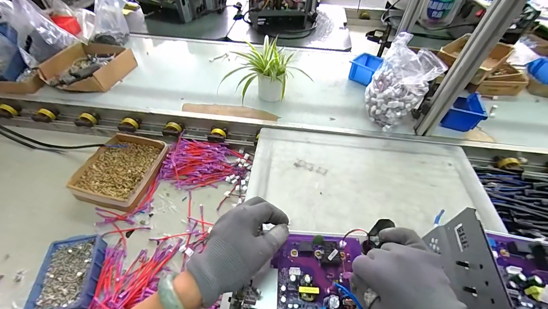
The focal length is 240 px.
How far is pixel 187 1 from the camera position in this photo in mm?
1158

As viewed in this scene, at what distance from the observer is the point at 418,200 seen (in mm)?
578

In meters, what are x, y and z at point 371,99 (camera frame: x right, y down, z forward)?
(0.298, -0.167, 0.723)

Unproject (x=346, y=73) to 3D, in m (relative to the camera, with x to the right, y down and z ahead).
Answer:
(0.297, -0.335, 0.974)

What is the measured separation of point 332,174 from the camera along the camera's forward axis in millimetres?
625

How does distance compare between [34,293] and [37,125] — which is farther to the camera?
[37,125]

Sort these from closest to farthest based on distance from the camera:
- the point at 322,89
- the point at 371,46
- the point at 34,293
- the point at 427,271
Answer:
the point at 427,271 < the point at 34,293 < the point at 322,89 < the point at 371,46

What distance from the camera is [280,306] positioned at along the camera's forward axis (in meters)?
0.310

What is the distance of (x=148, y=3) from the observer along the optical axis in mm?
1215

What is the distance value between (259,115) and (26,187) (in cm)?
72.3

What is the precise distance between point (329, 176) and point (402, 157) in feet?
0.737

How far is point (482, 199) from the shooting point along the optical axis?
570 millimetres

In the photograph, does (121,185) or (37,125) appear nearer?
(121,185)

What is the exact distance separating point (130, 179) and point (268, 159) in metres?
0.395

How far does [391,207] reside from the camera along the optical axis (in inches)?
21.89

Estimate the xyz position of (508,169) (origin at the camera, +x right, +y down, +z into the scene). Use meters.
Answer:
(0.674, 0.043, 0.681)

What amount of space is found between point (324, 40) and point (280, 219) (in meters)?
1.035

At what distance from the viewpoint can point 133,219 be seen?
61.8 cm

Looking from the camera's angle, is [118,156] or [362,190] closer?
[362,190]

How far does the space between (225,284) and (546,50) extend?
1868 millimetres

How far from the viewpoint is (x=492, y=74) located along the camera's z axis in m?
0.875

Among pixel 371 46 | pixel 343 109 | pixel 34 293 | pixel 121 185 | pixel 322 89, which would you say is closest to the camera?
pixel 34 293

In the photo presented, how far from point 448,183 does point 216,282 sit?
627mm
